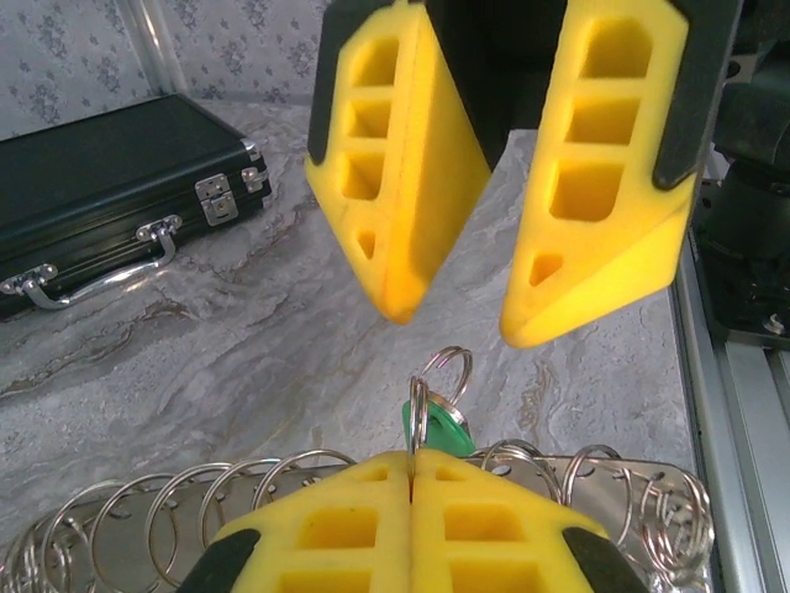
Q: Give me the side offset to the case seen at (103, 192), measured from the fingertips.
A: Left by 23.1 centimeters
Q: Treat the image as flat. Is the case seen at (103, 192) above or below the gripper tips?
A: Above
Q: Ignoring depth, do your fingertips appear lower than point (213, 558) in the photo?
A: No
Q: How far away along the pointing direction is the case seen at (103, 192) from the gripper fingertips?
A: 29.1 centimeters
